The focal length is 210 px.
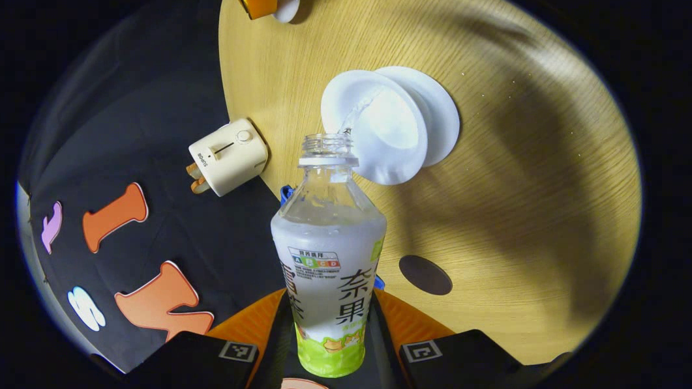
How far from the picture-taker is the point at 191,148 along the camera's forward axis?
338 millimetres

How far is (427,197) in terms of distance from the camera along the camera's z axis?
208mm

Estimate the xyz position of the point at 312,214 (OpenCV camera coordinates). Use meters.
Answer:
(-0.014, 0.009, 0.088)

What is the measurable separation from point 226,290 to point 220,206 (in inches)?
10.39

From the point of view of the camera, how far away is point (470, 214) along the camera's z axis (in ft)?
0.57

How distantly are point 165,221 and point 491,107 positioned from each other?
0.69 metres

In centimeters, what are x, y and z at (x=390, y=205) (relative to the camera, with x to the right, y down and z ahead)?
(5.6, 1.5, 25.9)

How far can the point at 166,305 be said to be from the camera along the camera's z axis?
1.019 feet

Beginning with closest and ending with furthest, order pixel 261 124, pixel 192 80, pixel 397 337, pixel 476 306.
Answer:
pixel 397 337 < pixel 476 306 < pixel 261 124 < pixel 192 80

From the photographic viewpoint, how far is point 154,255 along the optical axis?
0.36 metres

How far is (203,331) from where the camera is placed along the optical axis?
32.3 cm

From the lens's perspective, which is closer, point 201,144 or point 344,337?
point 344,337

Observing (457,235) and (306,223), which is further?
(457,235)

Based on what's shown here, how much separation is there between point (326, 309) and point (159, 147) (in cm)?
78.5

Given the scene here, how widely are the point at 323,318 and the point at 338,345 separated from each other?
0.121 ft

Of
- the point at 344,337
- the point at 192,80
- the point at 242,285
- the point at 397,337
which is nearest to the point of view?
the point at 397,337

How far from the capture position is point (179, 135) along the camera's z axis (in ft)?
1.75

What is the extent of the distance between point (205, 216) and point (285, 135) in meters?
0.39

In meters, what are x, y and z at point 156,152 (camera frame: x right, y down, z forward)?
(-0.636, -0.177, 0.474)

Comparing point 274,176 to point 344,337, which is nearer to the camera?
point 344,337

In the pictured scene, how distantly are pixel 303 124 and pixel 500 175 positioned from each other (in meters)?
0.22

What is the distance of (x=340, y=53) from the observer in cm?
14.3

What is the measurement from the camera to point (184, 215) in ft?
1.48
